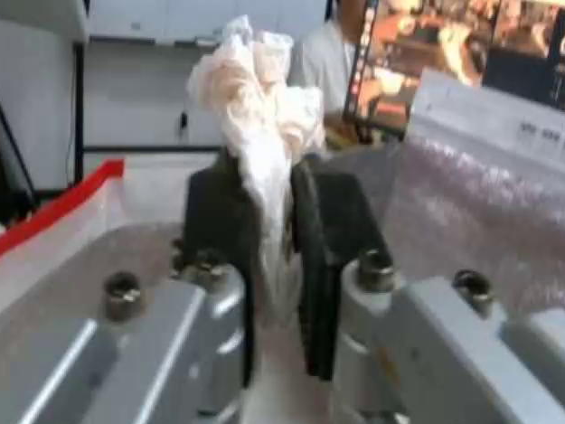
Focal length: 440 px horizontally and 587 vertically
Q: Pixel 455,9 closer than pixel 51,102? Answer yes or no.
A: yes
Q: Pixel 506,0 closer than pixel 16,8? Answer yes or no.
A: yes
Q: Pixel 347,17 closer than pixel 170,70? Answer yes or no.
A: yes
